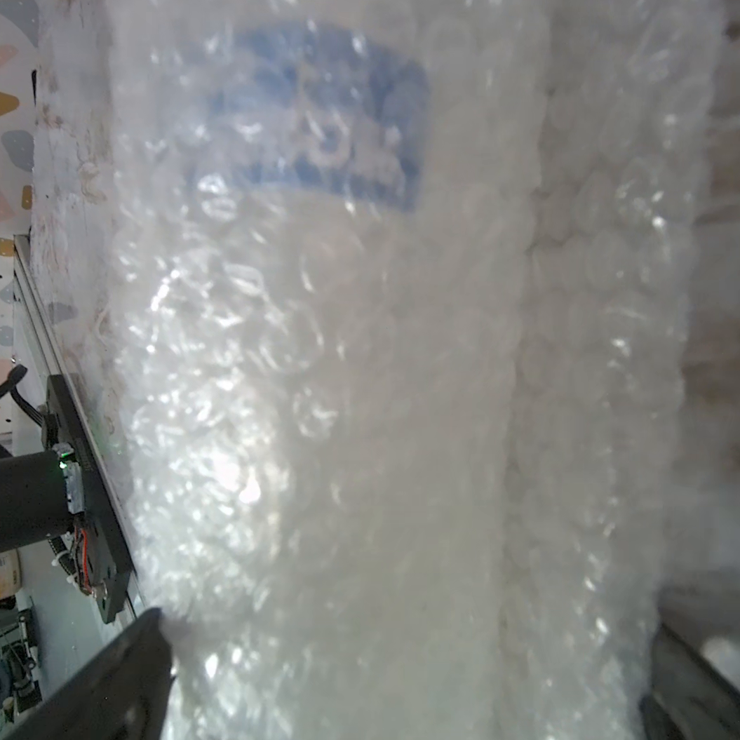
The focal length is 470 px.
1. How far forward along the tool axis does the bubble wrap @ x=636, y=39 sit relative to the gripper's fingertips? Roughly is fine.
0.04 metres.
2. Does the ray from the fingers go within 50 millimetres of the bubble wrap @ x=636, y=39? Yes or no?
No.
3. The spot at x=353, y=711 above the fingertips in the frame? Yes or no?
No.
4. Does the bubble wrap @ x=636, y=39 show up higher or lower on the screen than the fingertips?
Higher.
